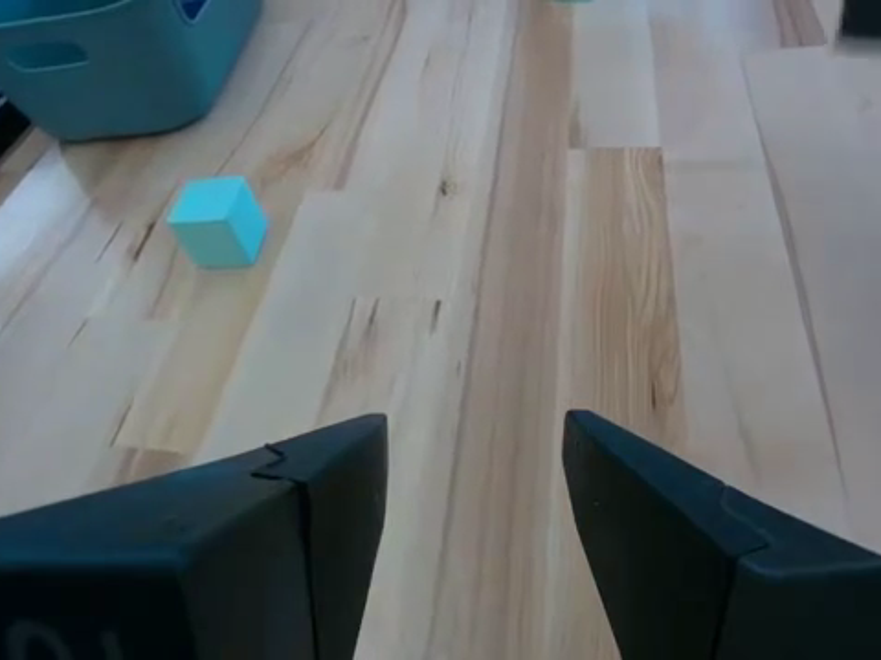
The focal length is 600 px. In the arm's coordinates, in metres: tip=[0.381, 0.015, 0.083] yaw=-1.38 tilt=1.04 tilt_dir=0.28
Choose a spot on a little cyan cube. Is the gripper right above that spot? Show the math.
Little cyan cube: at (219, 222)
Spot straight below the gripper: (499, 590)
Gap right in the picture ≈ -0.107 m
Gap up in the picture ≈ 0.150 m
Picture right, in the arm's axes = (cos(yaw), sin(yaw)) = (cos(-1.38), sin(-1.38)) = (0.190, -0.982)
Picture up, in the arm's axes = (-sin(yaw), cos(yaw)) = (0.982, 0.190)
Move = gap right × picture right + gap up × picture up = -0.107 × (0.190, -0.982) + 0.150 × (0.982, 0.190) = (0.127, 0.134) m
Target = tip + move = (0.381, 0.015) + (0.127, 0.134) = (0.508, 0.149) m
Length of the move = √(0.127² + 0.134²) = 0.185 m
Lined up (within 0.02 m)? 0.185 ≥ 0.02, so no
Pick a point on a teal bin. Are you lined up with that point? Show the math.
Teal bin: at (112, 66)
Spot straight below the gripper: (499, 590)
Gap right in the picture ≈ -0.183 m
Gap up in the picture ≈ 0.264 m
Picture right, in the arm's axes = (cos(yaw), sin(yaw)) = (cos(-1.38), sin(-1.38)) = (0.190, -0.982)
Picture up, in the arm's axes = (-sin(yaw), cos(yaw)) = (0.982, 0.190)
Move = gap right × picture right + gap up × picture up = -0.183 × (0.190, -0.982) + 0.264 × (0.982, 0.190) = (0.224, 0.230) m
Target = tip + move = (0.381, 0.015) + (0.224, 0.230) = (0.605, 0.245) m
Length of the move = √(0.224² + 0.230²) = 0.321 m
Lined up (within 0.02 m)? 0.321 ≥ 0.02, so no
